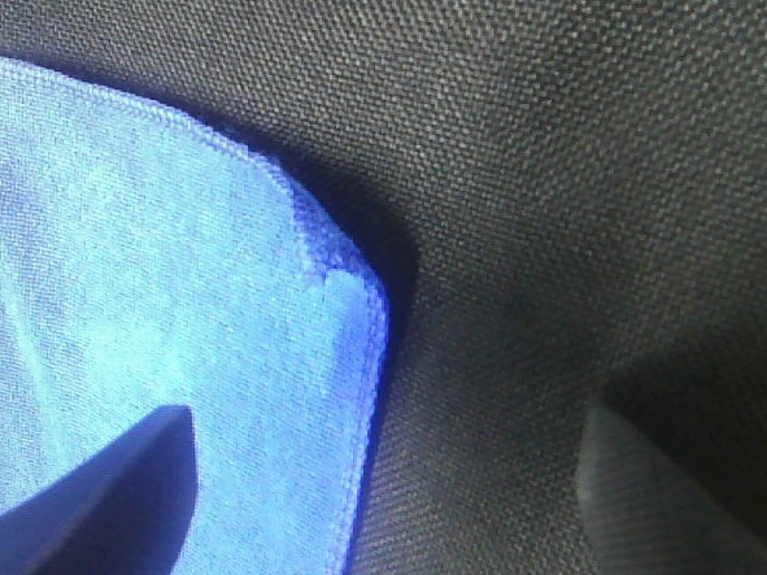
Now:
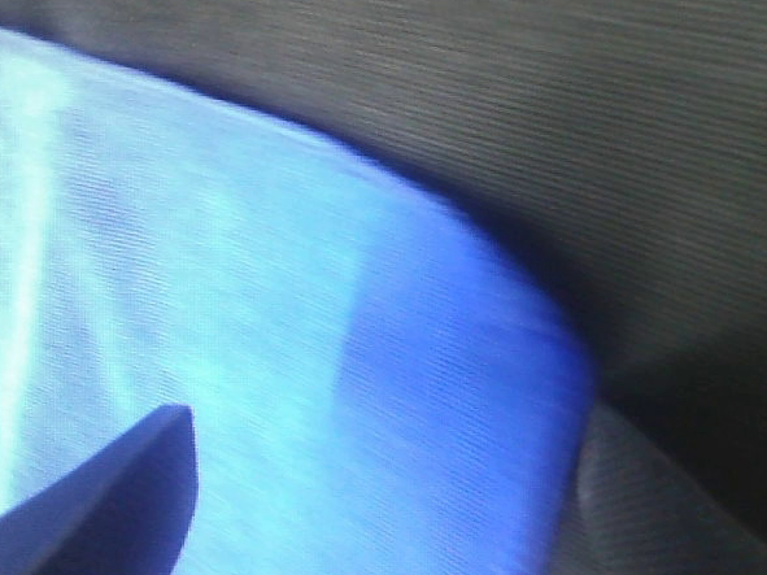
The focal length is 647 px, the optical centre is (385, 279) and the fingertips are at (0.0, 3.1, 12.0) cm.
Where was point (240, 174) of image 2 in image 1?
[118, 150]
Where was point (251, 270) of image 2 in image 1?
[133, 238]
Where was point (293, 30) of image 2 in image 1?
[165, 18]
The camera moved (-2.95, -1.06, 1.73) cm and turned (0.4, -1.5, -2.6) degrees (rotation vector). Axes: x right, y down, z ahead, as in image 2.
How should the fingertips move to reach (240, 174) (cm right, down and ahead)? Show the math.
Match in image 1: (118, 150)
Lens distortion: small
Without the rotation = (118, 150) rotated by (-0.4, 1.5, 2.6) degrees = (144, 145)
Parallax in x = 144 - 240 = -96 px
Pixels from centre = 144 - 385 = -241 px
Depth = (focal length × move right - pixels from centre × move ahead) / parallax = (647 × (-2.95) - (-241) × 1.73) / (-96) = (-1908.65 - (-416.93)) / (-96) = -1491.72 / (-96) = 15.5 cm
Right of the camera = (x - centre x) × depth / focal length = (240 - 385) × 15.5 / 647 = -3.5 cm
Down from the camera = (y - centre y) × depth / focal length = (174 - 279) × 15.5 / 647 = -2.5 cm
Offset = (right, down, depth) - fingertips = (-3.5, -2.5, 15.5) - (0.0, 3.1, 12.0) = (-3.5, -5.6, 3.5) cm
Would closing now pinch that exact spot? no
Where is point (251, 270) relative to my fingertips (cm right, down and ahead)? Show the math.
Match in image 1: (133, 238)
Lens distortion: small
Without the rotation = (133, 238) rotated by (-0.4, 1.5, 2.6) degrees = (154, 232)
Parallax in x = 154 - 251 = -97 px
Pixels from centre = 154 - 385 = -231 px
Depth = (focal length × move right - pixels from centre × move ahead) / parallax = (647 × (-2.95) - (-231) × 1.73) / (-97) = (-1908.65 - (-399.63)) / (-97) = -1509.02 / (-97) = 15.6 cm
Right of the camera = (x - centre x) × depth / focal length = (251 - 385) × 15.6 / 647 = -3.2 cm
Down from the camera = (y - centre y) × depth / focal length = (270 - 279) × 15.6 / 647 = -0.2 cm
Offset = (right, down, depth) - fingertips = (-3.2, -0.2, 15.6) - (0.0, 3.1, 12.0) = (-3.2, -3.3, 3.6) cm
Would closing now pinch that exact spot? no
